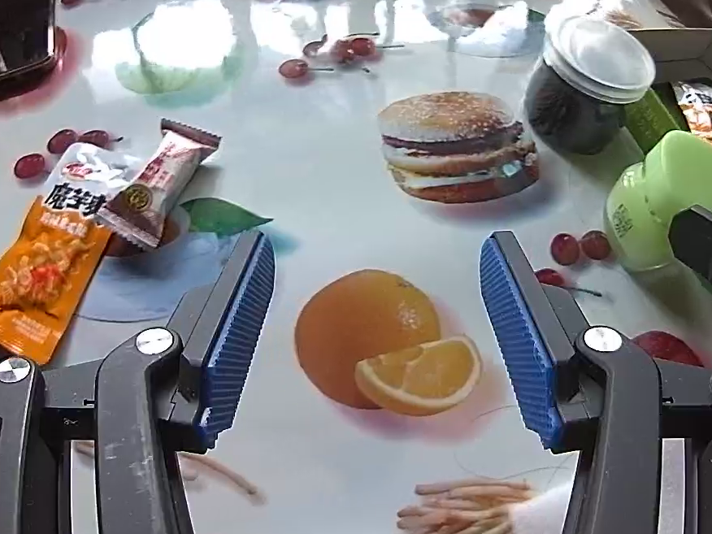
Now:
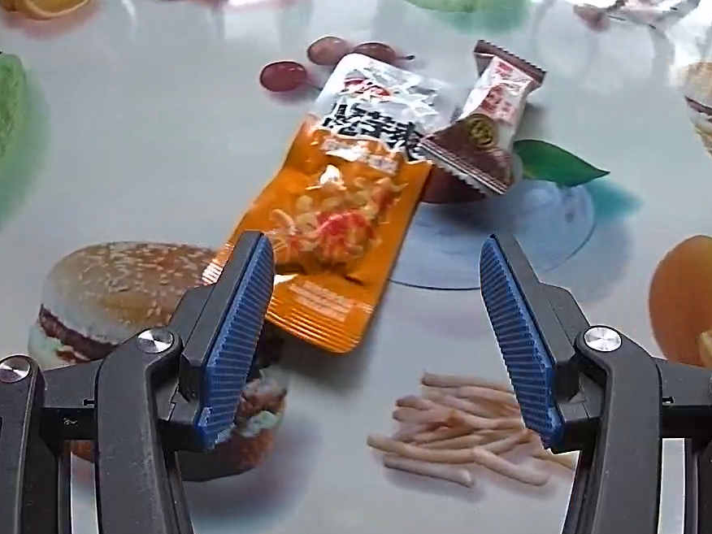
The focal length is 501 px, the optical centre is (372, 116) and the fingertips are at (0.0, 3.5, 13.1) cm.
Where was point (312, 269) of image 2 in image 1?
[26, 307]
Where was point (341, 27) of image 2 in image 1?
[77, 119]
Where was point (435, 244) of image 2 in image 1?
[111, 287]
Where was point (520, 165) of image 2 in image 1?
[187, 220]
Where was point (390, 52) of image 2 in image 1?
[105, 136]
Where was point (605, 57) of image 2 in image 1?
[306, 109]
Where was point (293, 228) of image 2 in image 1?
[15, 279]
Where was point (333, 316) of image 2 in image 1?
[37, 340]
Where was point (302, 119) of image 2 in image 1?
[34, 199]
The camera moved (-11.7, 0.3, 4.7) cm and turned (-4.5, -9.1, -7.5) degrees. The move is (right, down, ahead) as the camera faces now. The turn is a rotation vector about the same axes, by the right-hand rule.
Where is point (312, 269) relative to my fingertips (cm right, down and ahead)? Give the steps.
Match in image 1: (26, 307)
Lens distortion: too large to triangulate
Depth by eye: about 15.8 cm
Right of the camera: about -2.0 cm
Down from the camera: about 5.0 cm
From the fingertips = (right, down, depth) - fingertips = (-2.0, 5.0, 15.8) - (0.0, 3.5, 13.1) = (-2.0, 1.5, 2.7) cm
Between the fingers? no
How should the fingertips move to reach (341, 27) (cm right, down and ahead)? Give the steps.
Match in image 1: (77, 119)
Lens distortion: too large to triangulate
Depth by eye: about 23.8 cm
Right of the camera = (x - centre x) * depth / focal length = (341 - 372) * 23.8 / 501 = -1.5 cm
Down from the camera = (y - centre y) * depth / focal length = (27 - 116) * 23.8 / 501 = -4.2 cm
From the fingertips = (right, down, depth) - fingertips = (-1.5, -4.2, 23.8) - (0.0, 3.5, 13.1) = (-1.5, -7.7, 10.7) cm
Between the fingers? no
